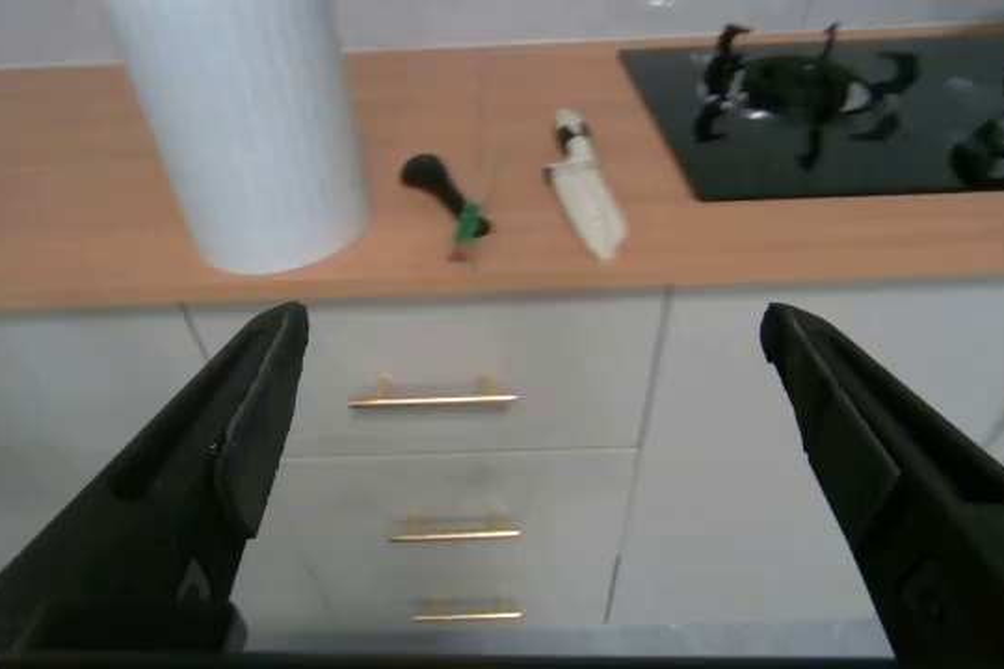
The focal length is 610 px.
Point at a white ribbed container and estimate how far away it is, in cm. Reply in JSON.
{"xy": [233, 64], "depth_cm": 35.7}
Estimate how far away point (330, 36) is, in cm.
40.5
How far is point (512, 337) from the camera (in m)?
0.494
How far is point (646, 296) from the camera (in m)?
0.462
